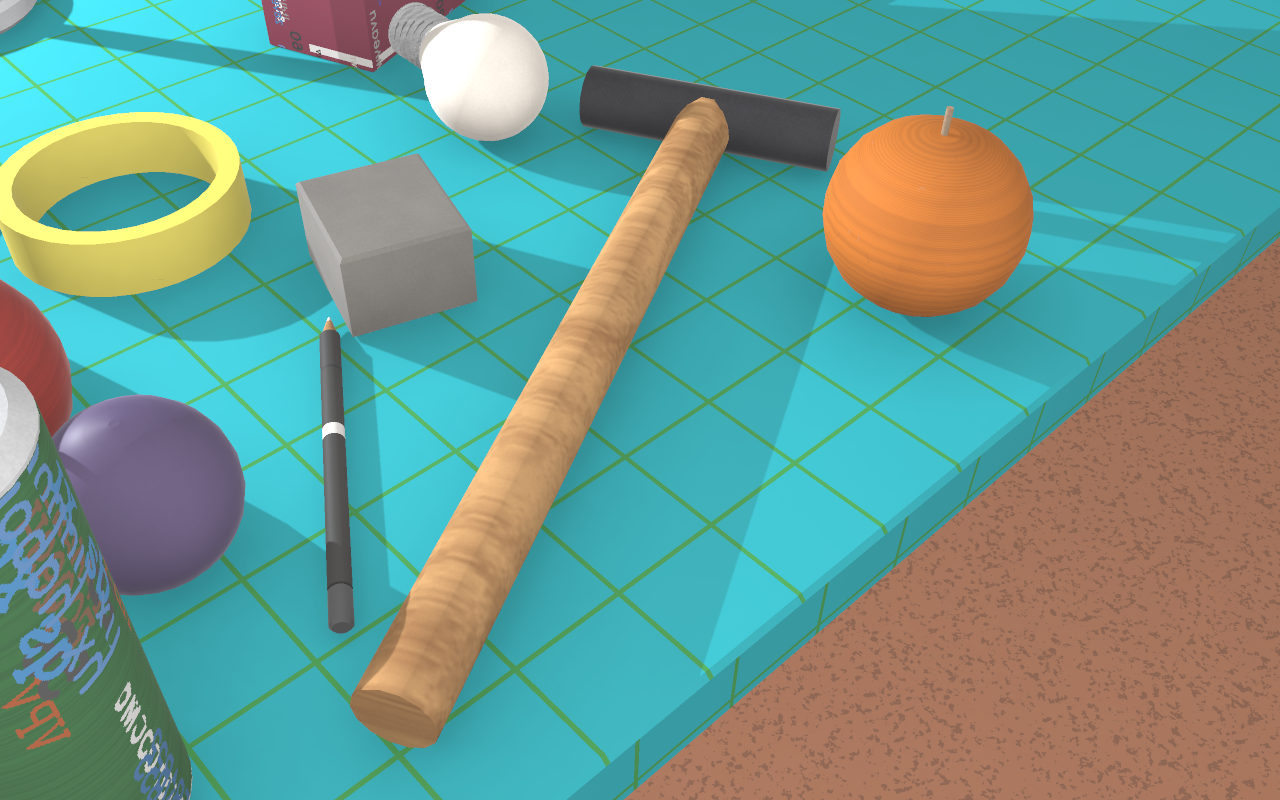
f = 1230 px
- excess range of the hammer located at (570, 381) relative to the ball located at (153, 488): 7 cm
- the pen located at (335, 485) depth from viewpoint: 38 cm
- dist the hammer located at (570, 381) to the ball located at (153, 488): 13 cm
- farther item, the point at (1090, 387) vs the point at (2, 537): The point at (1090, 387)
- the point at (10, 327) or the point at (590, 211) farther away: The point at (590, 211)
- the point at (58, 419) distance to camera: 37 cm
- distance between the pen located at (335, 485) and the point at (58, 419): 8 cm
